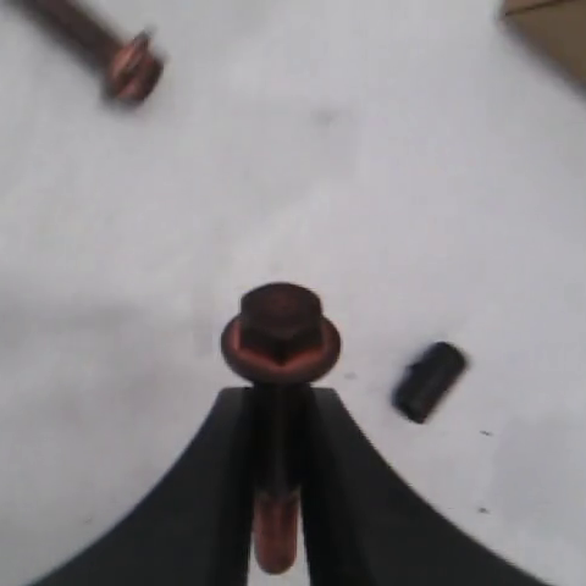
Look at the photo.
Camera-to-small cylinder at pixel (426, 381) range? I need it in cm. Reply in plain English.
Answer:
It's about 24.3 cm away.
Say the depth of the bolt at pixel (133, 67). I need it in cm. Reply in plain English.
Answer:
It's 15.4 cm away.
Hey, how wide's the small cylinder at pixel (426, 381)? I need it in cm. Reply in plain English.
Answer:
Around 1.9 cm across.
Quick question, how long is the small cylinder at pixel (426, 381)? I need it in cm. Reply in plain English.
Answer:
It's about 3.4 cm long.
